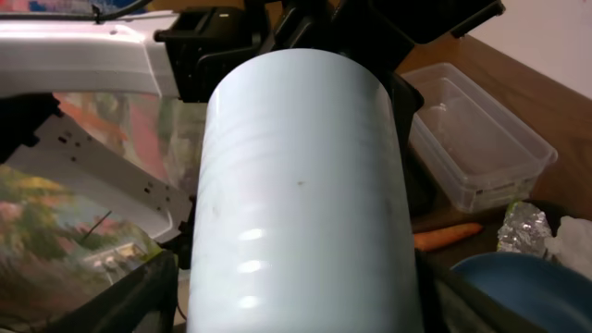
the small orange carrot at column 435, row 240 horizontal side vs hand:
Right.
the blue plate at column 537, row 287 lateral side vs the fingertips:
Right.
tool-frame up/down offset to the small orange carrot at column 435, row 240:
8.5 inches down.
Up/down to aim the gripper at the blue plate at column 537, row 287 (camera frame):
Down.
